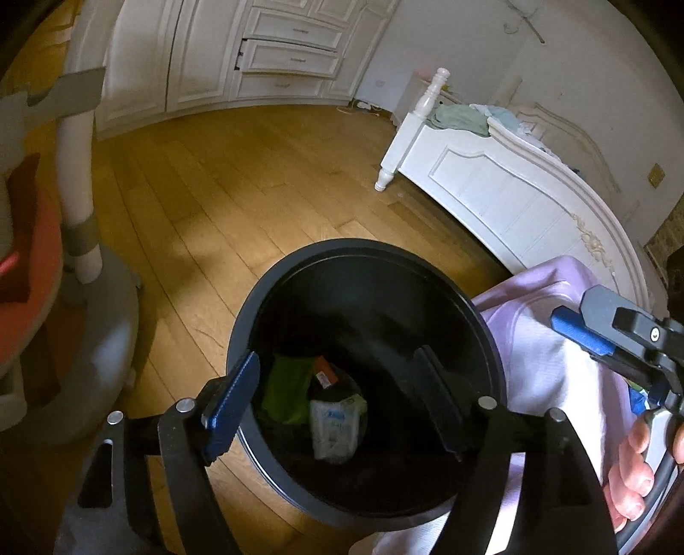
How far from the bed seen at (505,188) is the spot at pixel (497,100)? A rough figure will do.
Close to 2.23m.
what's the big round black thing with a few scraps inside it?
a trash bin
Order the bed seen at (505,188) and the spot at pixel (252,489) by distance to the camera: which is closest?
The spot at pixel (252,489), I think.
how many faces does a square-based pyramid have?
it has five faces, one square and four triangles.
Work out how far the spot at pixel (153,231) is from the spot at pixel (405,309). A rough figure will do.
About 0.79m, straight-line.
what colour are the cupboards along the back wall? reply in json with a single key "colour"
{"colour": "white"}
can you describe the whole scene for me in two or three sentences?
a gripper is reaching around a round container with a few small bits of rubbish at the bottom, while a person's hand holds another gripper off to the right. behind it is a bedroom with built-in cupboards, drawers and a carved bed. part of a seat with a reddish cushion shows on the left.
